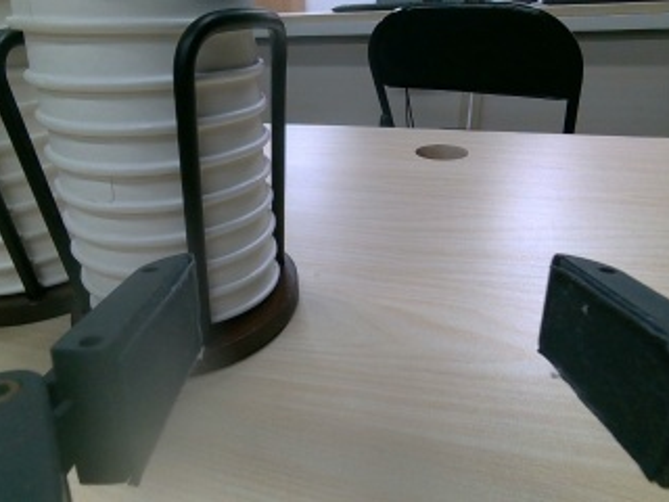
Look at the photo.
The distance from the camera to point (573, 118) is 35 inches.
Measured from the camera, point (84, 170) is 6 inches away.
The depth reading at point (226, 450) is 6 inches.
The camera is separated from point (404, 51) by 38 inches.
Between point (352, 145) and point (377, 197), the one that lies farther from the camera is point (352, 145).
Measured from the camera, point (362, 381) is 7 inches away.
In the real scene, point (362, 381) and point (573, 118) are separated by 36 inches, point to point.
